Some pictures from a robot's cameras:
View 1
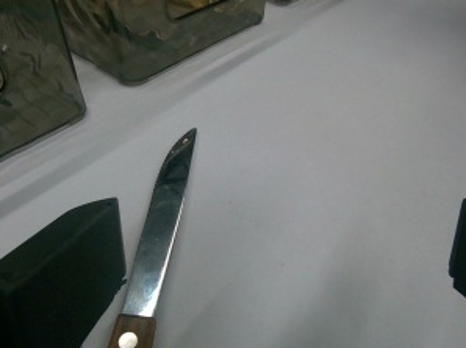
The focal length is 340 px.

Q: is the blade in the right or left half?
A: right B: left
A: B
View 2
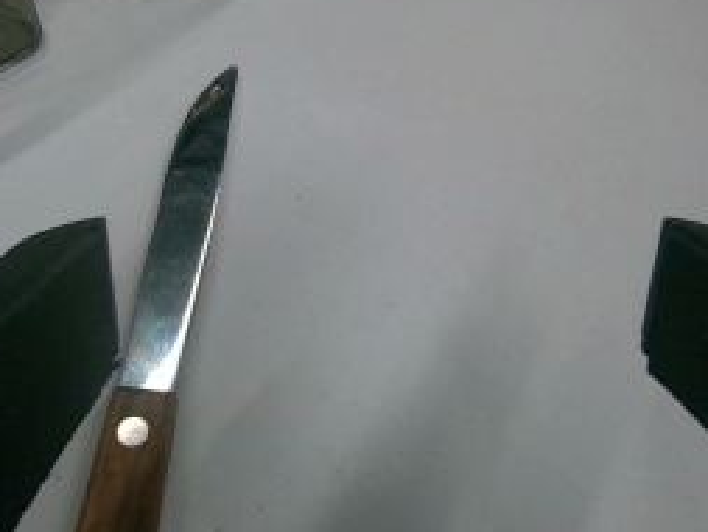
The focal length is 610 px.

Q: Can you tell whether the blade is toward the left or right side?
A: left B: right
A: A
